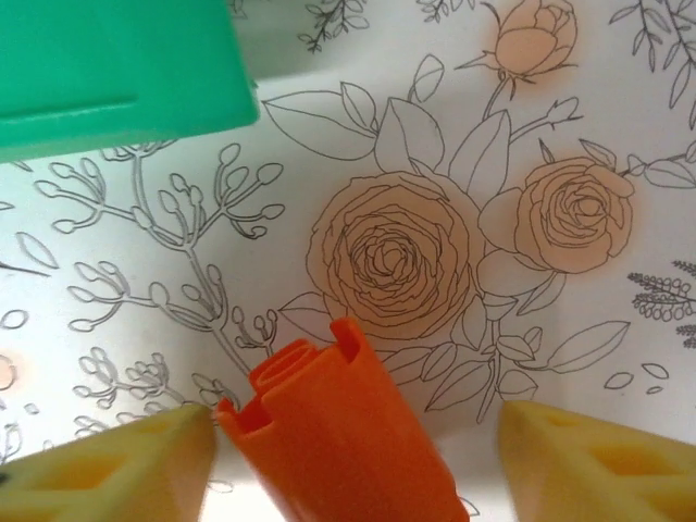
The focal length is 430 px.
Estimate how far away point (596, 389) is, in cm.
9.8
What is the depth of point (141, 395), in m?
0.099
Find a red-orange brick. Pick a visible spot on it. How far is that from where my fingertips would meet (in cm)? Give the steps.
Where the fingertips would meet: at (356, 422), depth ≈ 9.3 cm
Red-orange brick: at (326, 424), depth ≈ 7.8 cm
Ahead = object depth - fingertip depth = 7.8 - 9.3 = -1.5 cm
Right of the fingertips ≈ -0.6 cm
Down from the fingertips ≈ -0.6 cm
Total distance = √(ahead² + right² + down²) = √((-1.5)² + (-0.6)² + (-0.6)²) = 1.7 cm
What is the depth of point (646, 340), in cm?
9.7
